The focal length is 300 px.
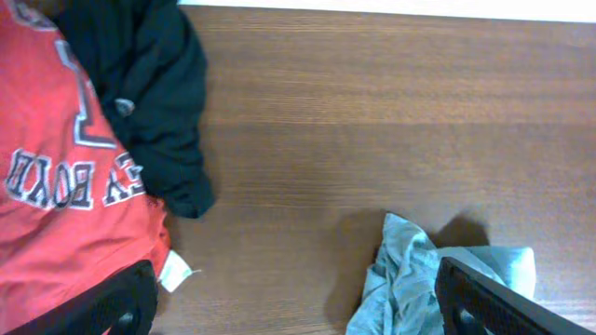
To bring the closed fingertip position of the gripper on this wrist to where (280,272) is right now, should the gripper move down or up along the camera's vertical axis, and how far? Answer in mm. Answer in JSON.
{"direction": "down", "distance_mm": 89}

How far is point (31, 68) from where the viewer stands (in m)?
0.267

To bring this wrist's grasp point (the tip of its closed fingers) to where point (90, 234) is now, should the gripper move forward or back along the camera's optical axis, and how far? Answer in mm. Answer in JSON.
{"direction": "forward", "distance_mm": 177}

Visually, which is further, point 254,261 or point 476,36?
point 476,36

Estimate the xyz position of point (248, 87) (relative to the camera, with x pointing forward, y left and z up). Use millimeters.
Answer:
(369, 61, 99)

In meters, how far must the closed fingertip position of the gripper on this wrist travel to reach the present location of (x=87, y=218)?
0.257

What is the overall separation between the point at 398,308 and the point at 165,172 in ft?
0.954

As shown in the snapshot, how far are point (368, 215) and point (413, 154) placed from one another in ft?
0.320

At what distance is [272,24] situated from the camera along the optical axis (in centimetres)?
37.8

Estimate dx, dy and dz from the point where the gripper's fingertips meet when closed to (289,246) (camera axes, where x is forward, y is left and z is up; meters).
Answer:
(0.264, 0.010, -0.059)

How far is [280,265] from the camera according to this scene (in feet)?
1.169

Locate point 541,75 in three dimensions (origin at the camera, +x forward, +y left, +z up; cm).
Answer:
(41.8, -34.0, 12.9)

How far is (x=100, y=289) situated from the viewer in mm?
72

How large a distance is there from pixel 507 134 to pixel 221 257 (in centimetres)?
40.5

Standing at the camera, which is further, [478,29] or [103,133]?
[478,29]

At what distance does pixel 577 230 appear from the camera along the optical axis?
0.405 m

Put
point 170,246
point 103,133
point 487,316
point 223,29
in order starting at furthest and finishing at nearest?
point 223,29, point 170,246, point 103,133, point 487,316

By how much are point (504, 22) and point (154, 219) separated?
1.700ft

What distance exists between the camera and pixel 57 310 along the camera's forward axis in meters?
0.064

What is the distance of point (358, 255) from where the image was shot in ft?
1.208

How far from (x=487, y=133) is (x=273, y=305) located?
35.3 centimetres

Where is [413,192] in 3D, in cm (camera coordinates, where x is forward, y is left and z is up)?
(38.3, -14.6, -3.0)

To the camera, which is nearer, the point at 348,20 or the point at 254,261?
the point at 254,261

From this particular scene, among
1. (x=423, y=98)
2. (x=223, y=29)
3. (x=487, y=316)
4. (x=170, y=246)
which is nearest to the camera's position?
(x=487, y=316)

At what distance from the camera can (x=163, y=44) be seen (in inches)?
12.39

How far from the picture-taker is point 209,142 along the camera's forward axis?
1.174ft

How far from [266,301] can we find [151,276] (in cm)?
28.5
